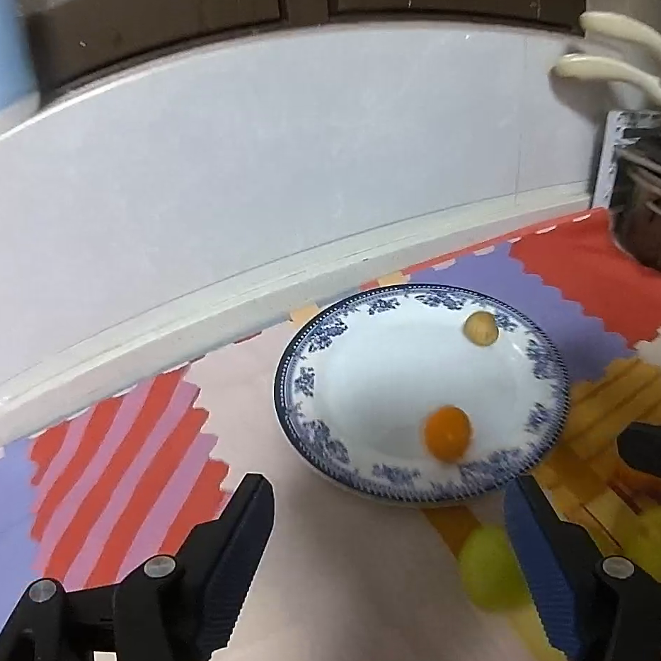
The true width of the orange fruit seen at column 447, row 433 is 3.3 centimetres.
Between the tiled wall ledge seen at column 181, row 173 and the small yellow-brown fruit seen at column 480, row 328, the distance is 26.3 centimetres.
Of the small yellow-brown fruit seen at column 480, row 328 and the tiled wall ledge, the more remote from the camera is the small yellow-brown fruit.
